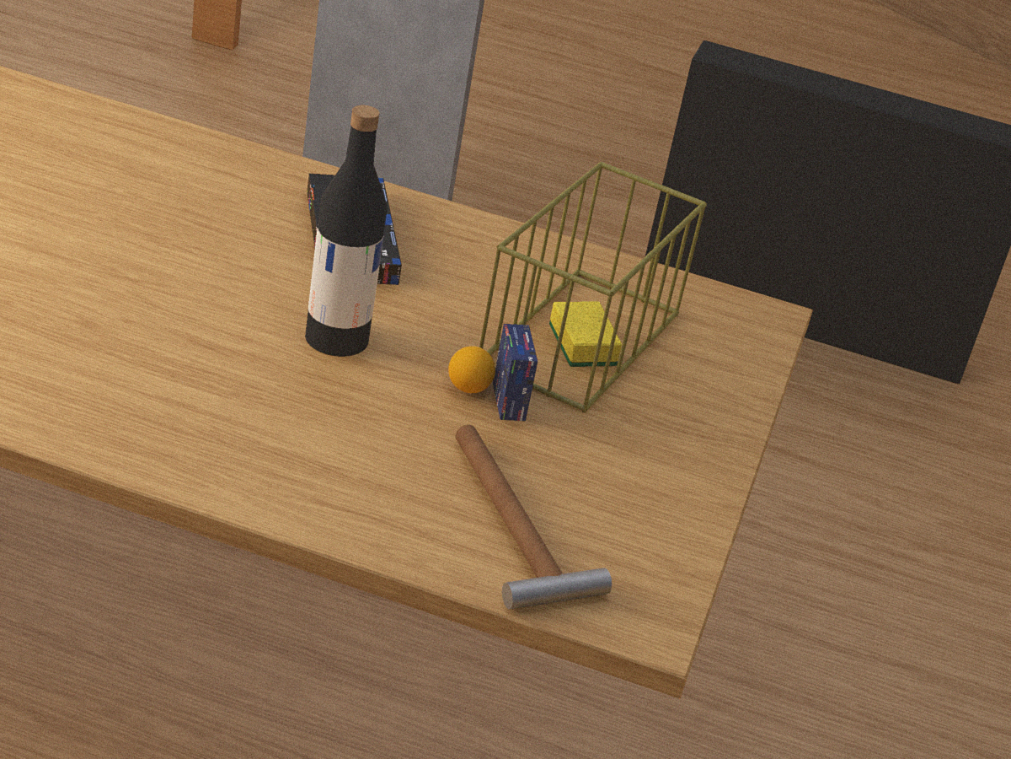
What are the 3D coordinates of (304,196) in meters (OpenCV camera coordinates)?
(-0.270, -0.246, 2.391)

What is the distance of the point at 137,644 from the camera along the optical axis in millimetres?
2602

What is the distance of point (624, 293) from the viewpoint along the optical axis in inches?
80.04

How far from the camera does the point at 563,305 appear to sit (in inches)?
86.70

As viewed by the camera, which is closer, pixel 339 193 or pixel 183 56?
pixel 339 193

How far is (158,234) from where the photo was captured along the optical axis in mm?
2253

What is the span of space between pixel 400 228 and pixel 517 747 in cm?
76.9

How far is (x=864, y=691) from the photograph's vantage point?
109.03 inches

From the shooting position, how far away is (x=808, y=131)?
3.38 meters

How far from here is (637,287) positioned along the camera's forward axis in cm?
207.7

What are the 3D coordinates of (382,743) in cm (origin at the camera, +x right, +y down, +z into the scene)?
(-17.3, 51.4, 252.0)

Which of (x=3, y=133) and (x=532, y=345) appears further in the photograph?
(x=3, y=133)

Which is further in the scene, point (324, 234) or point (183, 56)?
point (183, 56)

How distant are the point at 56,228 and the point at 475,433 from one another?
25.08 inches

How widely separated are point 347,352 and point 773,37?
3.08 meters

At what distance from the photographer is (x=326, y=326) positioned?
2.07 m

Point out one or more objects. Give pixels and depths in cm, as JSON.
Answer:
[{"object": "bottle", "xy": [348, 247], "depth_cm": 200.9}, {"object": "ball", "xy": [472, 369], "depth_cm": 203.9}]

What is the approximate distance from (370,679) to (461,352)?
0.75 metres
